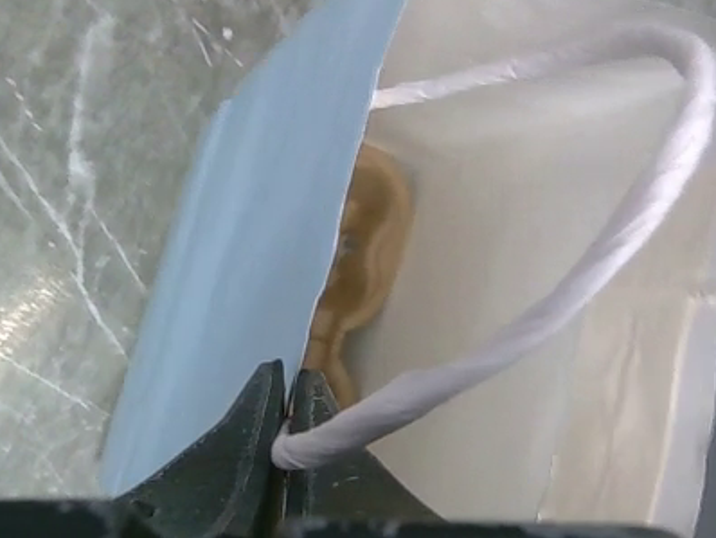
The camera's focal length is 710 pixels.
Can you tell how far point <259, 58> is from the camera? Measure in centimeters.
43.7
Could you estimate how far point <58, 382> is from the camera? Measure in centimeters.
38.6
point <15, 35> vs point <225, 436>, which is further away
point <15, 35>
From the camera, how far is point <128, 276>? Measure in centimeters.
40.3
